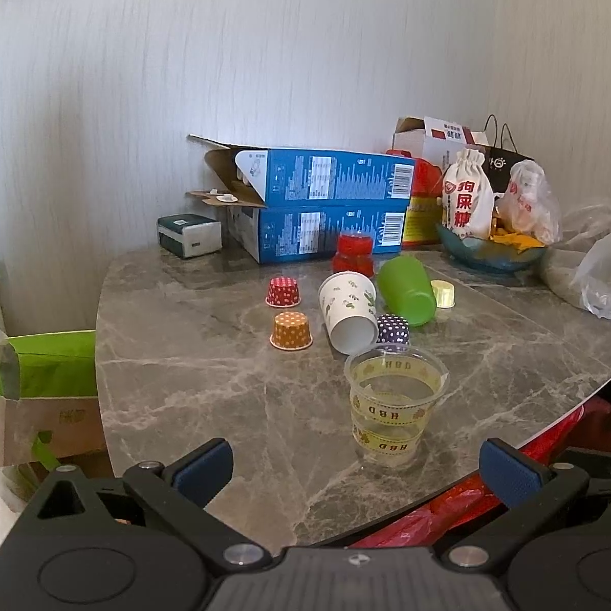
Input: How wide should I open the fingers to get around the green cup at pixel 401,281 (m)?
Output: 0.065 m.
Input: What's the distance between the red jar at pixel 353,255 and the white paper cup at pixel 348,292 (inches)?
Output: 8.0 in.
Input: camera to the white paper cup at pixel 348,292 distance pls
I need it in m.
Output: 0.421 m.
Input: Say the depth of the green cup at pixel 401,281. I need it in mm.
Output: 483 mm.
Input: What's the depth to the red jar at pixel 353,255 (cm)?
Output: 60.2 cm.
